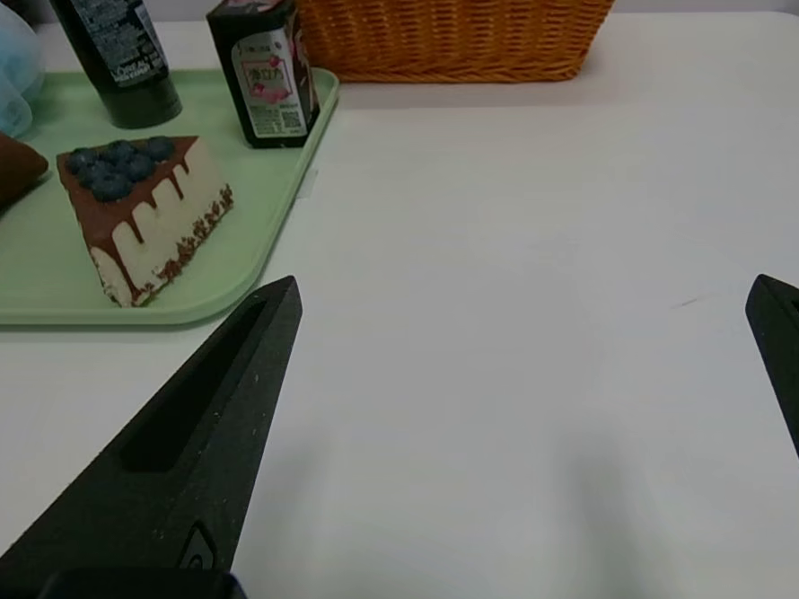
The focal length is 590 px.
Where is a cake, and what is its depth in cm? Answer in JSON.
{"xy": [149, 191], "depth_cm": 25.2}
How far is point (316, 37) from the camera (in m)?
0.414
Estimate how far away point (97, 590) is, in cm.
6.0
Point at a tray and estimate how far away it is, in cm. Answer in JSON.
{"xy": [13, 278], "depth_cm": 26.5}
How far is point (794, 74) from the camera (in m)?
0.452
